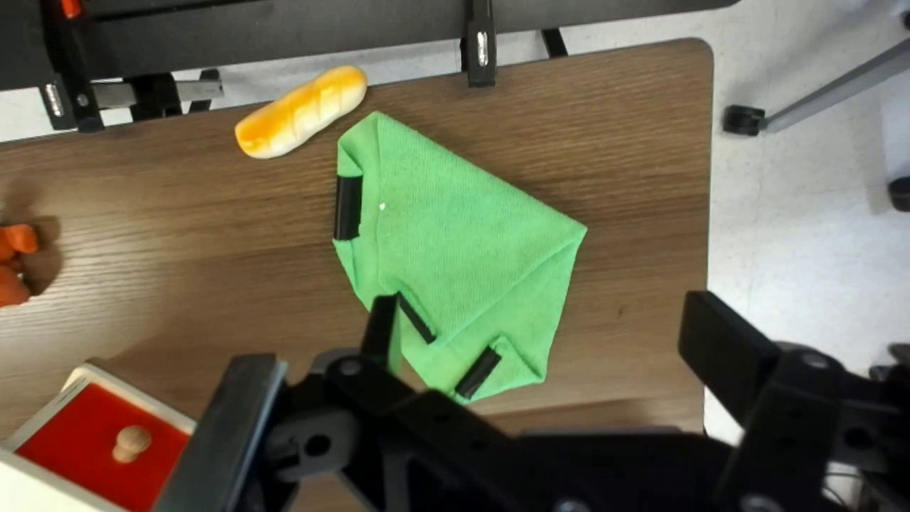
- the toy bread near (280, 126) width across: 3.2 cm
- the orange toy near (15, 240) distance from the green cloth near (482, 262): 36.0 cm
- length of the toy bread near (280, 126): 10.2 cm
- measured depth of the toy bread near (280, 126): 36.6 cm
